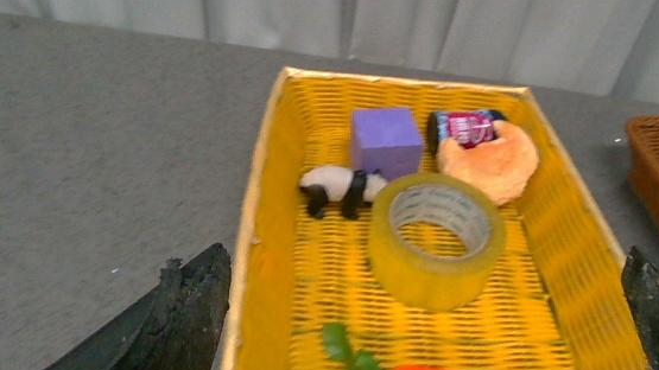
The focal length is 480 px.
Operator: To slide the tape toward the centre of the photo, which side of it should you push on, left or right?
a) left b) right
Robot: b) right
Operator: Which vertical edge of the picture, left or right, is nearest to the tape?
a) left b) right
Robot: b) right
